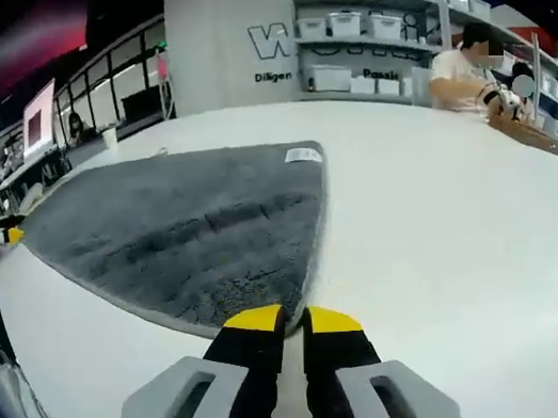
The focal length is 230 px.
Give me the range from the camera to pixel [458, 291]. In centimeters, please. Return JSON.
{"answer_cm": 10.9}
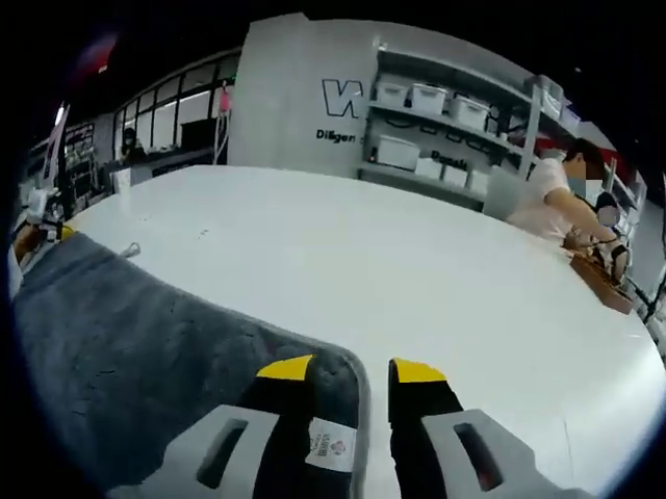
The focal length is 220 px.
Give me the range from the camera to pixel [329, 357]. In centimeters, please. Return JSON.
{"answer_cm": 15.4}
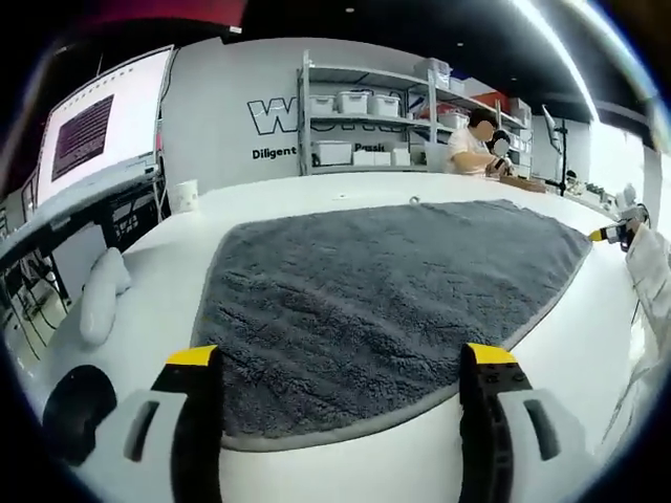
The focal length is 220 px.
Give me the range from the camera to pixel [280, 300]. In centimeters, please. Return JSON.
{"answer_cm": 16.5}
